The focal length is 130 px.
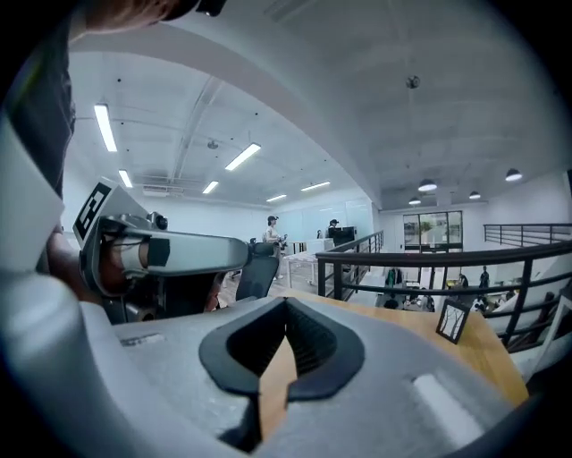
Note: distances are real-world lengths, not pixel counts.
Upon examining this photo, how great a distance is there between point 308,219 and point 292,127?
3650 mm

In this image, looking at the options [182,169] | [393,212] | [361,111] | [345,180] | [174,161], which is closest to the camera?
[361,111]

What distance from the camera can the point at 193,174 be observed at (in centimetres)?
405.3

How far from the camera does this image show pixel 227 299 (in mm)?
2386

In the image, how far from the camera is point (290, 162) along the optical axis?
166.49 inches

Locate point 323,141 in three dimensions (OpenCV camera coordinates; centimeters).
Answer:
(38.3, -93.9, 127.7)

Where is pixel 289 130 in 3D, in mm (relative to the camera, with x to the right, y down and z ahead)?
(41, -2328, 2756)

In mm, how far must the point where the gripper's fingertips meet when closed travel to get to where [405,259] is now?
896

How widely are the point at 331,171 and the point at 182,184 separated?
18.625ft

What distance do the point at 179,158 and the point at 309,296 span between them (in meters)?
4.34

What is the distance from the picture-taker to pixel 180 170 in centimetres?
335.0

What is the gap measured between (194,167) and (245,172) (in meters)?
1.75

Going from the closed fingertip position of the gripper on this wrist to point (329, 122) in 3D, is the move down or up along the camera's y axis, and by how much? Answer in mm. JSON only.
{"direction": "up", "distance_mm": 1133}

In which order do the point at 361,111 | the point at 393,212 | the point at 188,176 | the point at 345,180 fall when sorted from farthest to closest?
the point at 393,212
the point at 345,180
the point at 188,176
the point at 361,111

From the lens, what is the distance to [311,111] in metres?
0.86

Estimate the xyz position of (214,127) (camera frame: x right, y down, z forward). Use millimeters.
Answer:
(-1583, -2200, 2297)

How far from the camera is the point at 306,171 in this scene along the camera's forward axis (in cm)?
491.2

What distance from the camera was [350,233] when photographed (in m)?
3.40

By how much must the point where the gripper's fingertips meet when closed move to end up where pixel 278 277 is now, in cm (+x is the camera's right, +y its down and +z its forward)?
(-24.6, 131.3, 357.1)

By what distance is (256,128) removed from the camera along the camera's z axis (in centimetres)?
259.1

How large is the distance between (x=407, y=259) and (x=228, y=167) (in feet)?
11.21

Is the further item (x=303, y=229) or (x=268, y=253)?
(x=303, y=229)

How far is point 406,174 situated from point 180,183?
861.2 centimetres

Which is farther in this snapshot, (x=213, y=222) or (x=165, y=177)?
(x=213, y=222)

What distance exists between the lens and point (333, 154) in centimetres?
152.2

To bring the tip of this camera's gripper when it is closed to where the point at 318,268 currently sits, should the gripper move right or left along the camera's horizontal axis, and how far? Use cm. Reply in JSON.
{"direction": "right", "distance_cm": 25.5}
